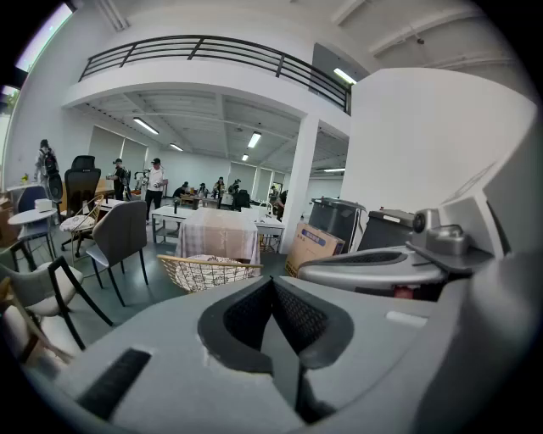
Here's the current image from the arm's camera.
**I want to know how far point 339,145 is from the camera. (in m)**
Looks like 3.045 metres.

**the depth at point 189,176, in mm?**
Depth: 4753 millimetres.

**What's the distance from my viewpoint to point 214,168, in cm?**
It's roughly 500.8 centimetres from the lens.

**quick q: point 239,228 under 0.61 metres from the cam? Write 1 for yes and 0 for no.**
0

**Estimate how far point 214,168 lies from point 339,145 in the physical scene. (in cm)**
It's about 474.6 centimetres.

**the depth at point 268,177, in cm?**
I'd estimate 511.0 centimetres.

